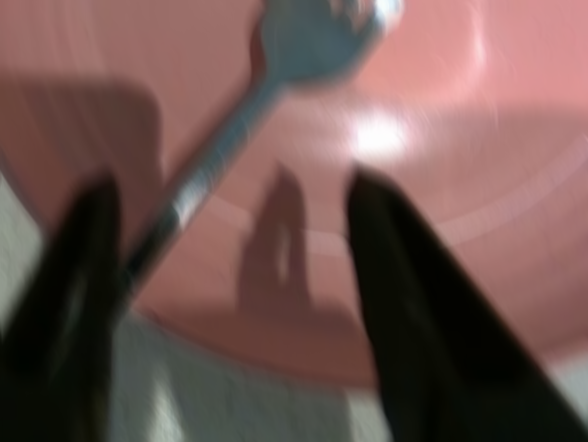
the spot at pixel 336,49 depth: 15.4 centimetres
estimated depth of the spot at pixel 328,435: 17.0 centimetres
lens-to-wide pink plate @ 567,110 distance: 16.7 centimetres
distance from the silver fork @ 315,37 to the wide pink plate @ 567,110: 6.4 centimetres
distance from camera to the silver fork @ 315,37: 15.3 centimetres
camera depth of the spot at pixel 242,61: 15.6 centimetres
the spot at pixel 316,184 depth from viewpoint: 16.0 centimetres
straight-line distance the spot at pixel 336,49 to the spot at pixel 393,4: 1.7 centimetres
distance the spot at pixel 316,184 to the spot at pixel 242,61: 3.5 centimetres
